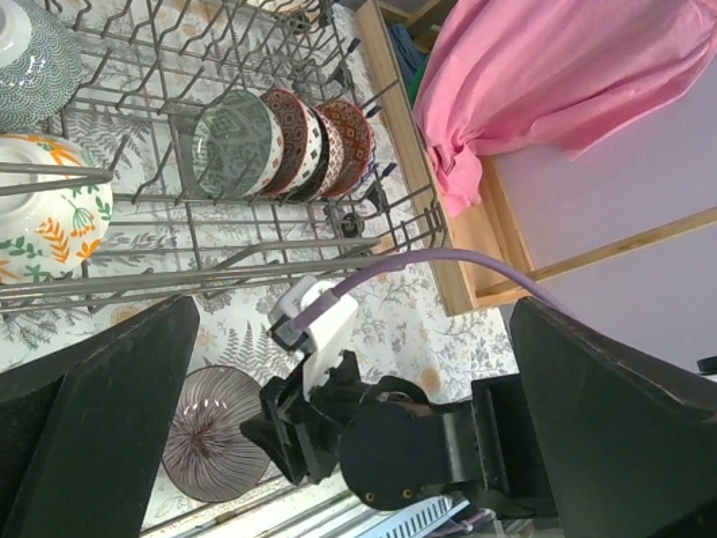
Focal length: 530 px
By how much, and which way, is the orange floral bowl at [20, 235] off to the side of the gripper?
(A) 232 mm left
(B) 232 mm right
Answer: (A)
